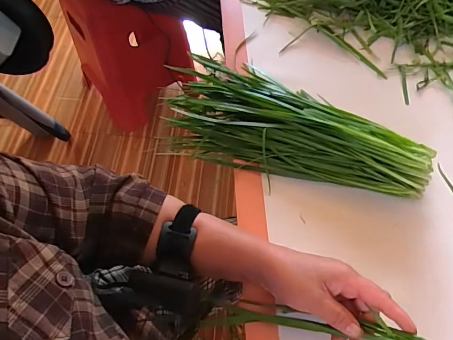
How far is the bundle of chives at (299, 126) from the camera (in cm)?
45.1
